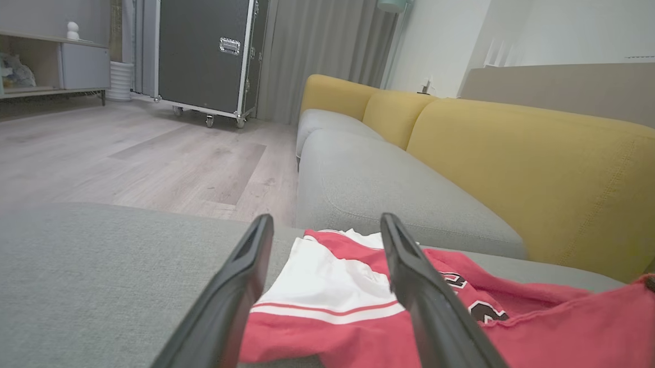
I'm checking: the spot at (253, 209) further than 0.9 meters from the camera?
yes
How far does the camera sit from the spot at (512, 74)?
1.39 meters
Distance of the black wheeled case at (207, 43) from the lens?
2.22 meters
